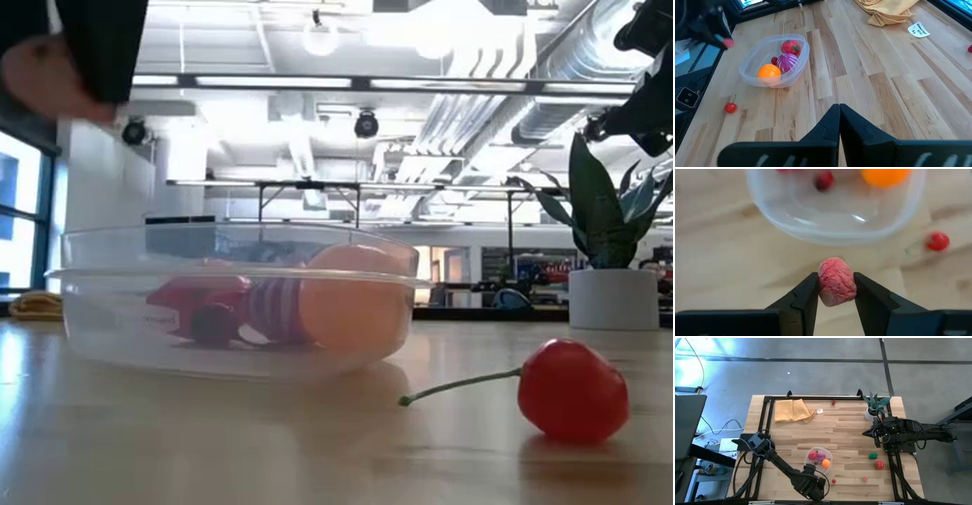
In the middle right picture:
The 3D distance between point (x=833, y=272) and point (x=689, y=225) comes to 20cm.
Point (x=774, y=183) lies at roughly 18cm from the camera.
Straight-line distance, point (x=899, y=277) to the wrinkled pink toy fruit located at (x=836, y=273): 14cm.
